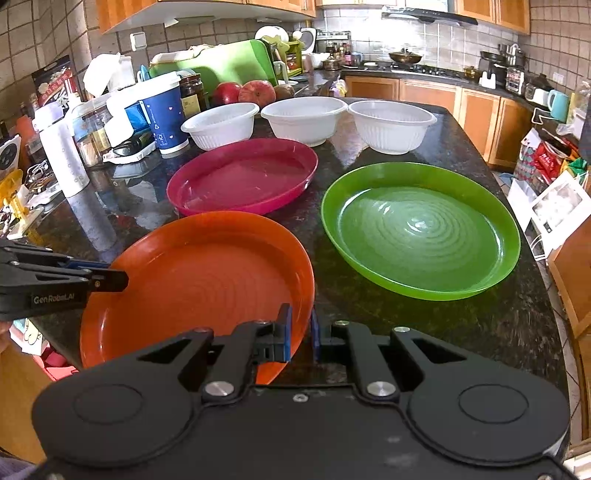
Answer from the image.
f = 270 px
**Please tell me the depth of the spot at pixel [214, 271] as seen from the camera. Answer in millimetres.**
194 millimetres.

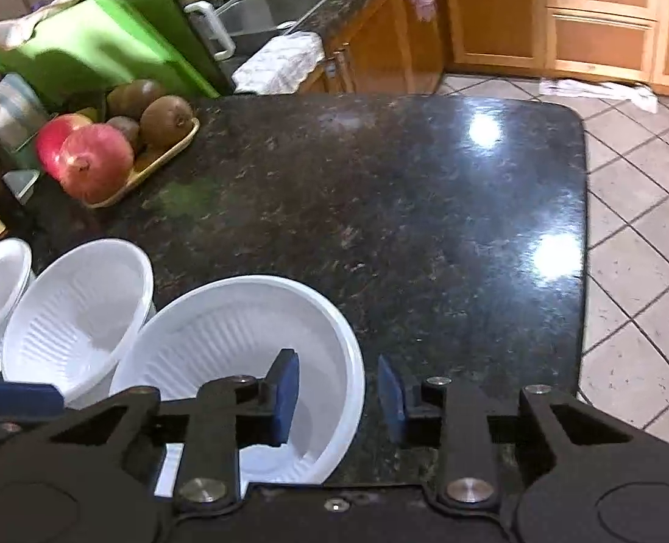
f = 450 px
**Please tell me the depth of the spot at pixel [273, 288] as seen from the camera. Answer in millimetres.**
229 millimetres.

